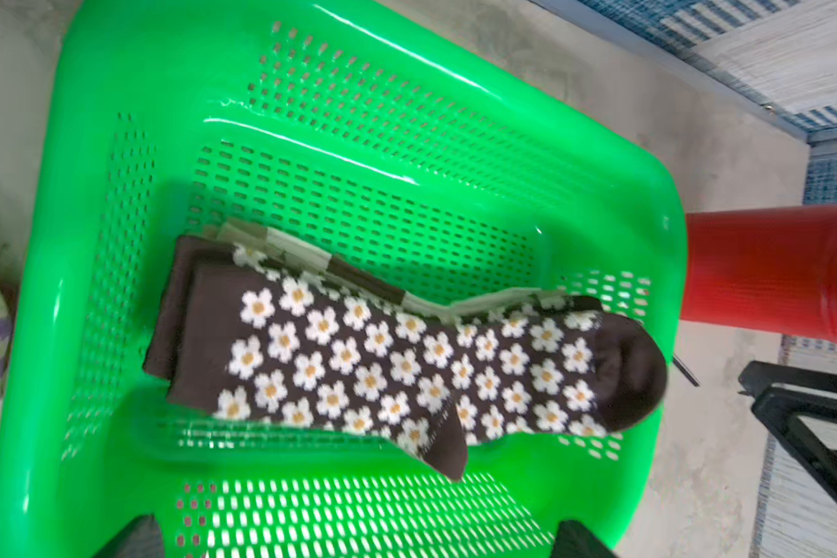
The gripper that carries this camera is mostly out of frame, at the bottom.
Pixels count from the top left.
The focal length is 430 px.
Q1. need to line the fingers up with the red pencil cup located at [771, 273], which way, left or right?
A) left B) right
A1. B

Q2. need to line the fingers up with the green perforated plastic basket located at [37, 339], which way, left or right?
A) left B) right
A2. A

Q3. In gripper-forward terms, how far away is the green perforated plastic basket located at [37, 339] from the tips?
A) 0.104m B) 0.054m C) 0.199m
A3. B

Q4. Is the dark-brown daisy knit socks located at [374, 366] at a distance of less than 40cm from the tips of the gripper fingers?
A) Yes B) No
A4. A

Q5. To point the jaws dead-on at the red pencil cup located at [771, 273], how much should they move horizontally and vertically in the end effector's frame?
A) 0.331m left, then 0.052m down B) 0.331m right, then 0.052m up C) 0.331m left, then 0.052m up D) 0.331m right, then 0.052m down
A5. D

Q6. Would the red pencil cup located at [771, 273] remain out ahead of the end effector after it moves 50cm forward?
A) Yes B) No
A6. B

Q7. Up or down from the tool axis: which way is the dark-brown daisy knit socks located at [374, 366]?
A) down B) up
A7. A

